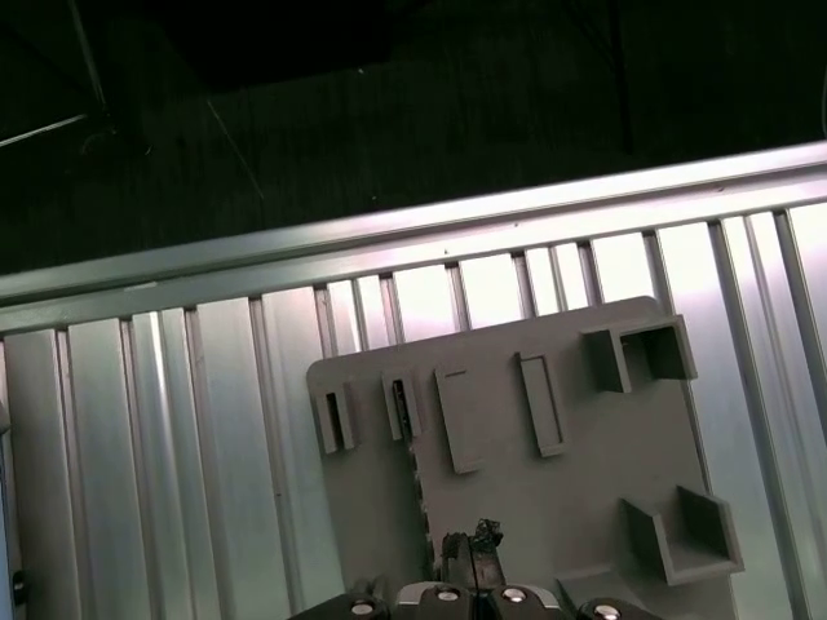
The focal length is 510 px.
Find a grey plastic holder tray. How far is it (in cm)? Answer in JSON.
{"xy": [547, 426], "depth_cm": 28.1}
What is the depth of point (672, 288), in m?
0.30
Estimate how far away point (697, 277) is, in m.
0.30
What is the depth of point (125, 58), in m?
1.15
